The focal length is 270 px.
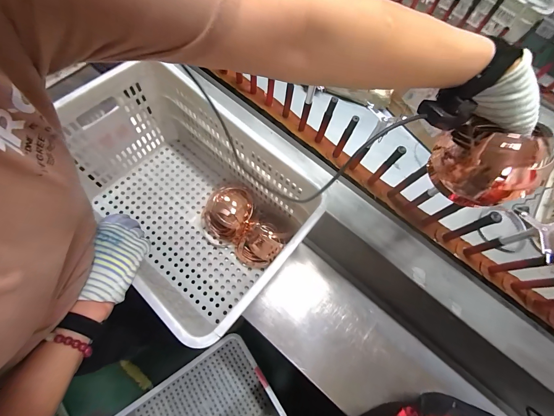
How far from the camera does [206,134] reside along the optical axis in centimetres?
66.8

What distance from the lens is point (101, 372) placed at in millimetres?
1072

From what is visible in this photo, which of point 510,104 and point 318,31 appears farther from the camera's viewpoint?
point 510,104

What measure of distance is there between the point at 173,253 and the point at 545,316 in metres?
0.819

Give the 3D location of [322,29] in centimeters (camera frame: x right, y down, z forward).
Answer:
(3.6, -14.1, 21.2)

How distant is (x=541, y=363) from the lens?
51.5cm

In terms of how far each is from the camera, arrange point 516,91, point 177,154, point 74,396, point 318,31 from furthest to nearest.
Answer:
point 74,396
point 177,154
point 516,91
point 318,31

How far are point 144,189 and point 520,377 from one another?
0.955 meters

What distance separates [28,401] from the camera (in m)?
0.306

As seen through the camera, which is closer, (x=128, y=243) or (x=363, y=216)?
(x=128, y=243)

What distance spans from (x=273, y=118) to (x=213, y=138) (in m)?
0.157

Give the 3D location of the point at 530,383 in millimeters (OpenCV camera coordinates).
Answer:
(501, 347, 530)

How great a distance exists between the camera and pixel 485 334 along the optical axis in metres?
0.531

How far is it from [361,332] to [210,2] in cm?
71.6

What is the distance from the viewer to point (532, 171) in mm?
309

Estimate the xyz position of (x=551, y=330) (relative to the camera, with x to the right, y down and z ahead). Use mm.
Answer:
(543, 243, 531)

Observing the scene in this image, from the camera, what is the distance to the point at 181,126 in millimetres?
782

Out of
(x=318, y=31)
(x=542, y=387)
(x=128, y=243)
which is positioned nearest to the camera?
(x=318, y=31)

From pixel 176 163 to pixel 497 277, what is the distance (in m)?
0.829

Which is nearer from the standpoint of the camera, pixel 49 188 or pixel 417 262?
pixel 49 188

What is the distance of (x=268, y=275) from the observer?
17.62 inches

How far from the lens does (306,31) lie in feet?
0.687

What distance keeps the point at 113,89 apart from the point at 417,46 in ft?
1.937
